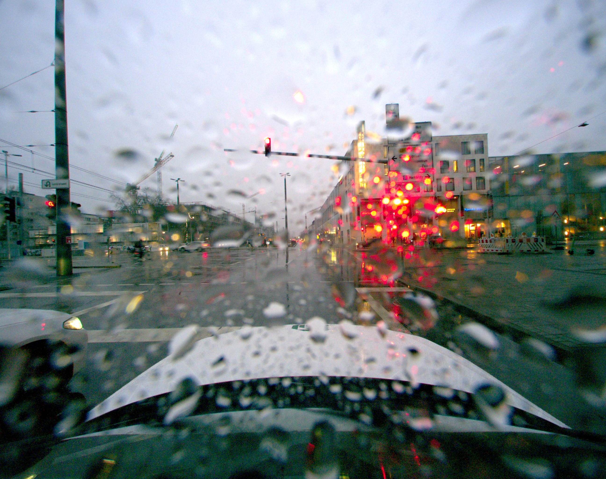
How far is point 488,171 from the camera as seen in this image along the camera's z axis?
30.9 ft

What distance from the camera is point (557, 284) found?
19.6 feet

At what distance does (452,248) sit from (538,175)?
4320cm

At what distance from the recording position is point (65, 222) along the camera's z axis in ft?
33.7

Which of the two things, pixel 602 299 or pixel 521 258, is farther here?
pixel 521 258

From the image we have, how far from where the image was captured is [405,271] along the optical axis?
33.3 feet

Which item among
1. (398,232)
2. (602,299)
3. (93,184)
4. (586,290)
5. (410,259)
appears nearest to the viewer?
(602,299)

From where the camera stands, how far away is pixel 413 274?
889 centimetres

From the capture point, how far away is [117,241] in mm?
66654

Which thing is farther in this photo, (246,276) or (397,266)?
(397,266)

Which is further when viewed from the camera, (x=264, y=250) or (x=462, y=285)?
(x=264, y=250)

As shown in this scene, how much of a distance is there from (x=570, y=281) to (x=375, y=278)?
519 cm

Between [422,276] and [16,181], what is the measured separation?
16810 millimetres

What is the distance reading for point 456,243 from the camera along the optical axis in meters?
23.6

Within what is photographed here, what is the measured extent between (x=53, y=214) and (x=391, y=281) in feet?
47.6

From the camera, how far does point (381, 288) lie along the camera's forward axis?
6.80 meters

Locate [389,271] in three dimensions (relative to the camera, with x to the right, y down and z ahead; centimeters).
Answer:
(367, 148, 1017)

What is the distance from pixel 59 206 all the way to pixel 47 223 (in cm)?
88

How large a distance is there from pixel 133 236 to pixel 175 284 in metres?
75.0

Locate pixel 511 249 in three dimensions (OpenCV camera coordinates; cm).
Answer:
(1342, 74, 1492)

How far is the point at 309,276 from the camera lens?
924 cm

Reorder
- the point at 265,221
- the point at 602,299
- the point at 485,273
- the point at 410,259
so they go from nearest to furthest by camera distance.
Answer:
the point at 602,299 → the point at 485,273 → the point at 410,259 → the point at 265,221

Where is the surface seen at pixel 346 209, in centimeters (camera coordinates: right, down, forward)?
(938, -671, 5413)
